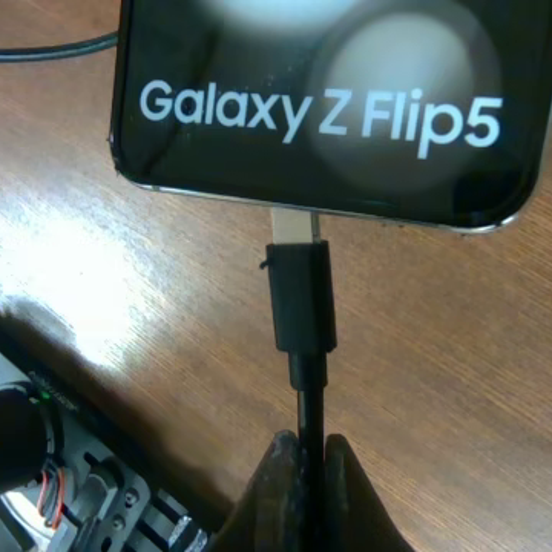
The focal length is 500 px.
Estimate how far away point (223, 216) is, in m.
0.318
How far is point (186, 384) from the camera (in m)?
0.324
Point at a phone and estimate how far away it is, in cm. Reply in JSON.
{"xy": [361, 108], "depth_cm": 7.4}
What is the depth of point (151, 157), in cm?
8.3
